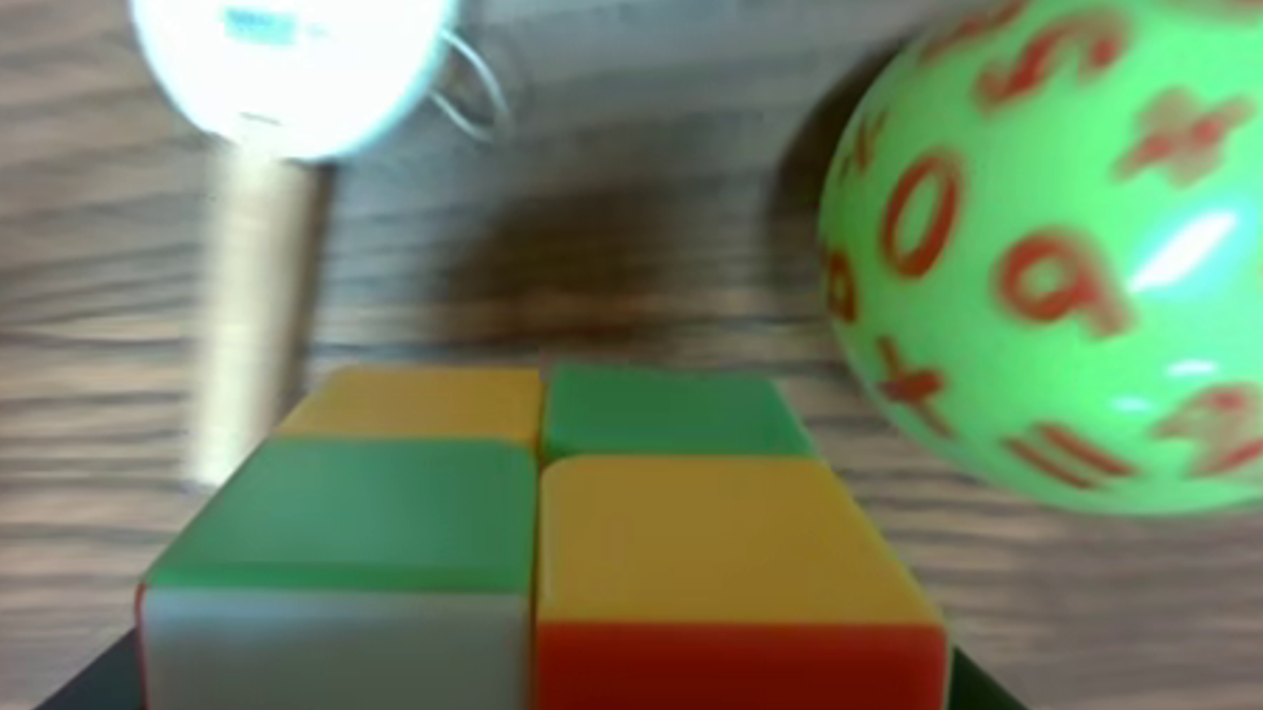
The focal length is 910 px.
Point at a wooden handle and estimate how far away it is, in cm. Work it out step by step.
Position in the image: (268, 192)
Endpoints: (202, 312), (305, 322)
Size in pixels = √((305 - 202)² + (322 - 312)²) = 103 px
True size ≈ 1.5 cm
Distance = focal length × true size / size in pixels = 910 × 1.5 / 103 = 13.3 cm
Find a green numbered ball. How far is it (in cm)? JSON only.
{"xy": [1129, 206], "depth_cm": 8.4}
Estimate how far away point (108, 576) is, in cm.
16.0
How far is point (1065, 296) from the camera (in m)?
0.085
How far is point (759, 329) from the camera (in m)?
0.148
